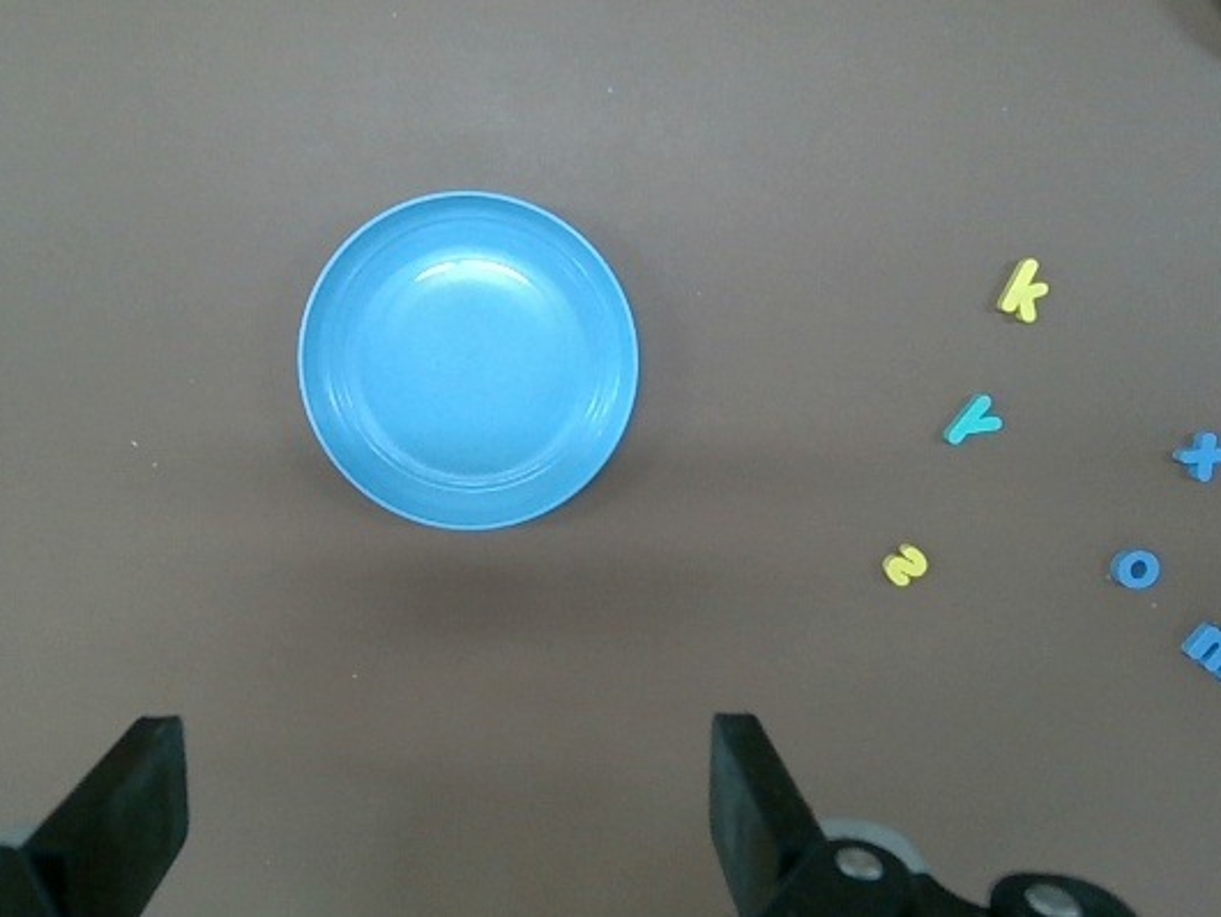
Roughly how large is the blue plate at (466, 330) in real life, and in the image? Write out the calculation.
True span: about 19.8 cm
Edge pixels: (468, 192), (468, 528)
Span in pixels = 528 - 192 = 336 px
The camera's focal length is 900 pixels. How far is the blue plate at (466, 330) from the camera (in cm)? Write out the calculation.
Distance from the camera = focal length * true span / span in pixels = 900 * 19.8 / 336 = 53.0 cm
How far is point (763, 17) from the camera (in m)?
0.51
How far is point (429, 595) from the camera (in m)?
0.57
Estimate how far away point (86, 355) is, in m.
0.55
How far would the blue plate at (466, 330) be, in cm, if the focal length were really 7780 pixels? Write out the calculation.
Distance from the camera = focal length * true span / span in pixels = 7780 * 19.8 / 336 = 458.5 cm
